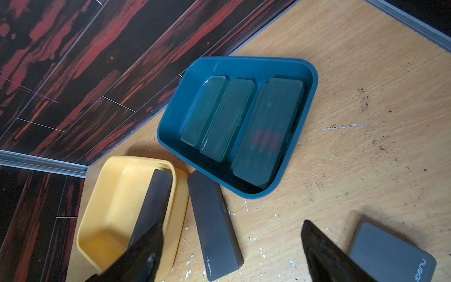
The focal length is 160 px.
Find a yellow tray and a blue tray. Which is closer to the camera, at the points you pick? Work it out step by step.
Yellow tray: at (108, 221), depth ≈ 50.9 cm
Blue tray: at (259, 69), depth ≈ 34.6 cm
Compare the depths: 34.6 < 50.9
Closer: blue tray
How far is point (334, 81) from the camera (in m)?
0.31
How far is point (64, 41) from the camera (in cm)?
36.9
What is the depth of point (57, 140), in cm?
59.1
